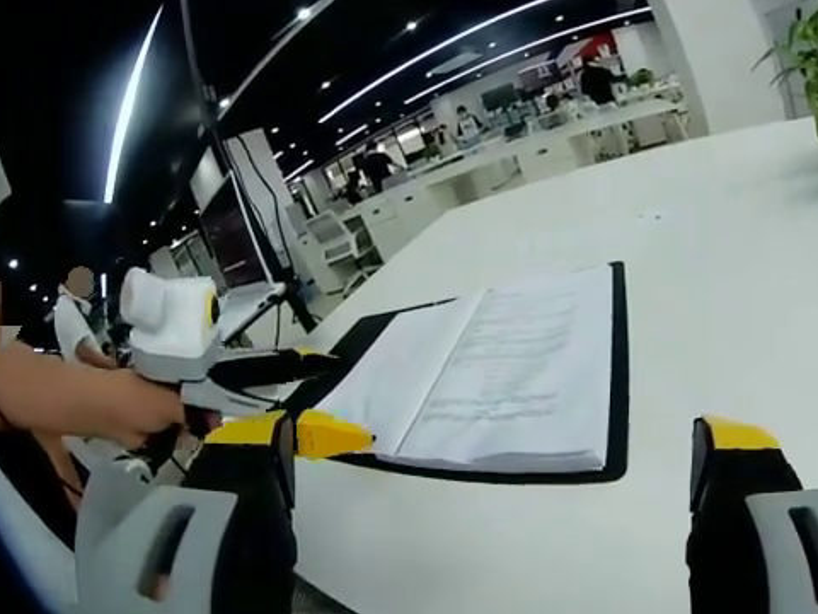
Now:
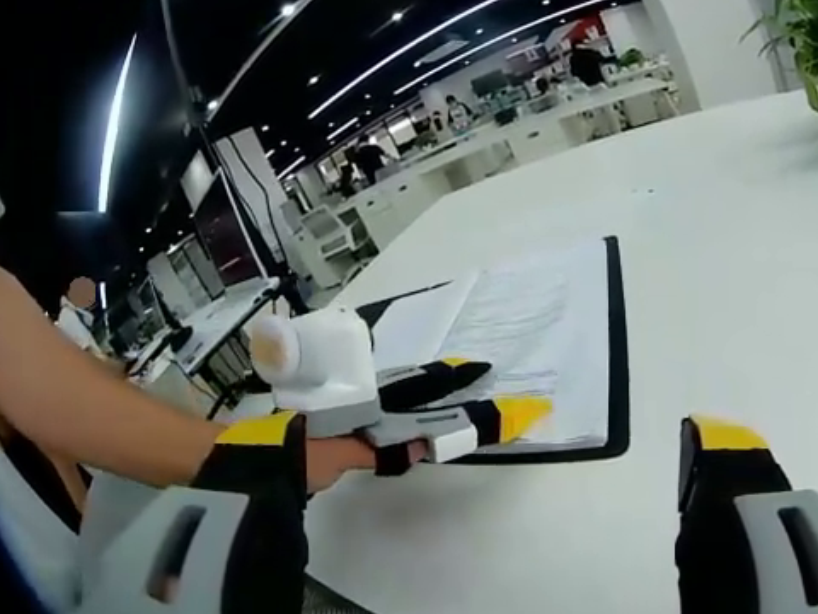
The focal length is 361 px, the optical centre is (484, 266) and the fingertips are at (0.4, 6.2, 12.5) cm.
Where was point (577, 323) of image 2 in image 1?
[580, 348]
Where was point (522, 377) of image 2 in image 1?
[524, 399]
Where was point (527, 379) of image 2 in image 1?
[529, 401]
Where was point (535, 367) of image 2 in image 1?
[537, 390]
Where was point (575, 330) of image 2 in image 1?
[578, 354]
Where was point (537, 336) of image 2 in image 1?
[540, 361]
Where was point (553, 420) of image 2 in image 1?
[553, 441]
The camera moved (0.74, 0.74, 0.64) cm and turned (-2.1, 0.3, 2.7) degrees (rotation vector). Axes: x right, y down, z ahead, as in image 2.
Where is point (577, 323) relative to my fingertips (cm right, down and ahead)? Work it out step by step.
In image 1: (580, 348)
Lens distortion: small
Corrected for the turn = (580, 348) rotated by (2.1, -0.3, -2.7) degrees = (581, 330)
Shift in y = 330 - 323 = 7 px, too small to triangulate
Depth by eye ≈ 33.1 cm
Right of the camera ≈ 8.8 cm
Down from the camera ≈ 5.3 cm
From the fingertips = (right, down, depth) - fingertips = (8.8, 5.3, 33.1) - (0.4, 6.2, 12.5) = (8.4, -0.9, 20.6) cm
Would the fingertips close on that exact spot? no
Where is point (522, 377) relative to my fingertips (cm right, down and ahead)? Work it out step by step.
In image 1: (524, 399)
Lens distortion: small
Corrected for the turn = (524, 399) rotated by (2.1, -0.3, -2.7) degrees = (527, 382)
Shift in x = 527 - 522 = 5 px, too small to triangulate
Depth by eye ≈ 29.7 cm
Right of the camera ≈ 3.2 cm
Down from the camera ≈ 9.5 cm
From the fingertips = (right, down, depth) - fingertips = (3.2, 9.5, 29.7) - (0.4, 6.2, 12.5) = (2.8, 3.3, 17.2) cm
Would the fingertips close on that exact spot? no
